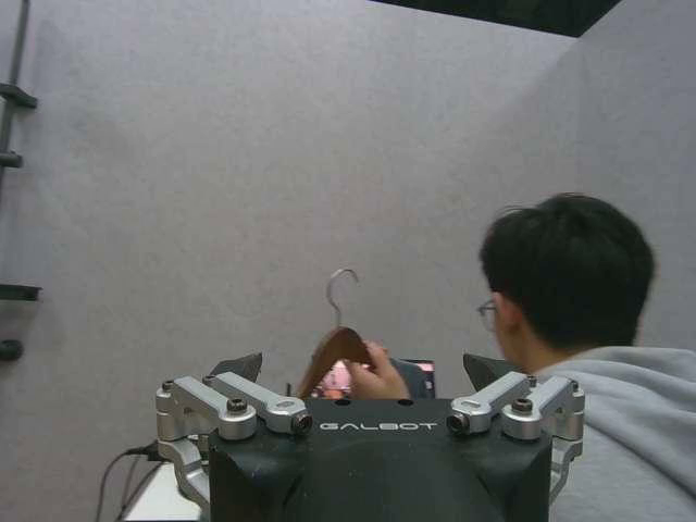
**Which is farther out, the point at [548, 51] or the point at [67, 126]?**
point at [548, 51]

**Not the pixel distance, the real one: how far is the point at [240, 262] from the point at [548, 51]? I need it in meters. Just the number.**
1.30

**I'm trying to figure out if the point at [240, 262] or the point at [522, 277] is closer to the camera. Which?**
point at [522, 277]

**Checking: how far is the point at [392, 162] from my camera right now? I need it in meters. Just the number.**
1.38

**what is distance of the point at [121, 272] to the camera
I need it in meters. Just the number.**
1.22

